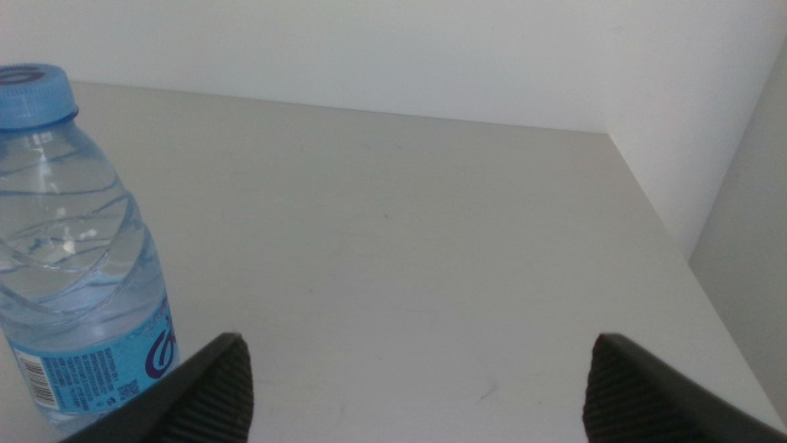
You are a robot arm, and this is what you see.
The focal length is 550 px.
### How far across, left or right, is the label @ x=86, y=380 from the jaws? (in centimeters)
Estimate: 13.0 centimeters to the left.

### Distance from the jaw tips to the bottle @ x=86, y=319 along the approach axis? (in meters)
Approx. 0.085 meters.

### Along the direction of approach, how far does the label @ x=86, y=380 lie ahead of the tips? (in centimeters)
Approximately 8.9 centimeters.

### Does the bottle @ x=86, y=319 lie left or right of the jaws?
For the bottle @ x=86, y=319, it's left.

